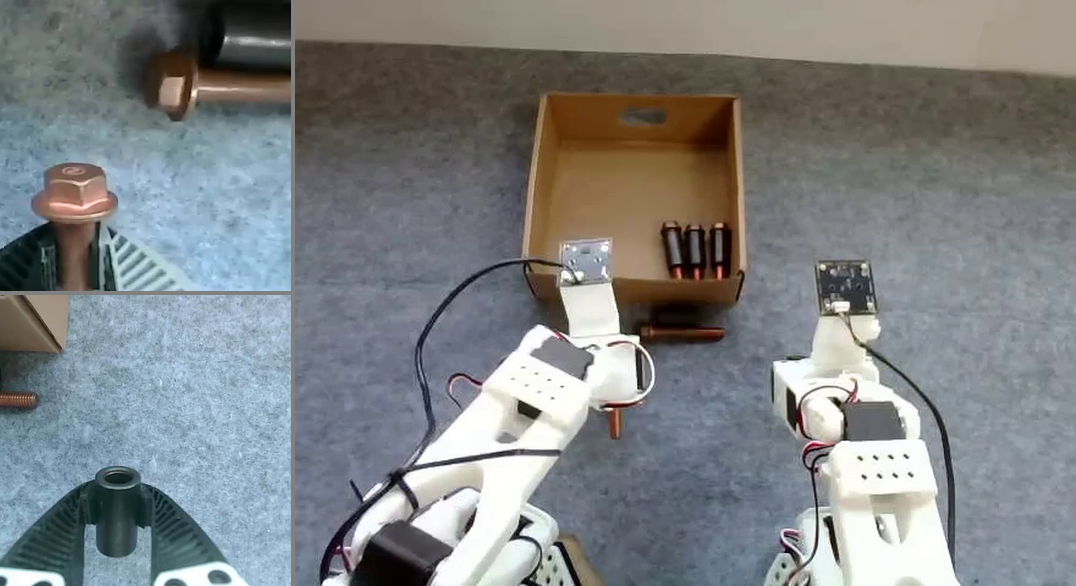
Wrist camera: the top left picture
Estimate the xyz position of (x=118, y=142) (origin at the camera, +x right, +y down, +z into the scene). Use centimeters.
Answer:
(-0.8, -0.1, 13.0)

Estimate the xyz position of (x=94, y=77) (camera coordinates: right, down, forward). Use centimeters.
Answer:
(-1.4, -1.9, 12.6)

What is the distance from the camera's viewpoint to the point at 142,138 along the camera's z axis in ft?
0.43

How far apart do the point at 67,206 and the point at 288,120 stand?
0.237ft

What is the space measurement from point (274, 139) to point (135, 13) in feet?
0.18

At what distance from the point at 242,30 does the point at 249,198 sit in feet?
0.16

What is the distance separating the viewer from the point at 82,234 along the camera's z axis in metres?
0.11

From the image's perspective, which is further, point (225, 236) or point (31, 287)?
point (225, 236)

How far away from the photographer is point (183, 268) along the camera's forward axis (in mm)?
138

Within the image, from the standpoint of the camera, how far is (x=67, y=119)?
12.5 centimetres

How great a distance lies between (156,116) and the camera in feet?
0.43

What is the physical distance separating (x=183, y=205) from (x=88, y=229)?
0.03 m

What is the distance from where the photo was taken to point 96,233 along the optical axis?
0.12 meters

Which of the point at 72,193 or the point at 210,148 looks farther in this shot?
the point at 210,148

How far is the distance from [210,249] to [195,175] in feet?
0.08

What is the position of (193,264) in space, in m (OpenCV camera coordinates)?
(0.014, 0.036, 0.139)

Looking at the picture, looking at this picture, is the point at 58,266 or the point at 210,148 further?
the point at 210,148

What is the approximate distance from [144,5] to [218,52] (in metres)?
0.02

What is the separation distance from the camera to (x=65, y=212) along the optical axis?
10.5 centimetres

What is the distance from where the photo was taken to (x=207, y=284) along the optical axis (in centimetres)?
14.1

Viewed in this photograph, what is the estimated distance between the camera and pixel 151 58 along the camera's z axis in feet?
0.42
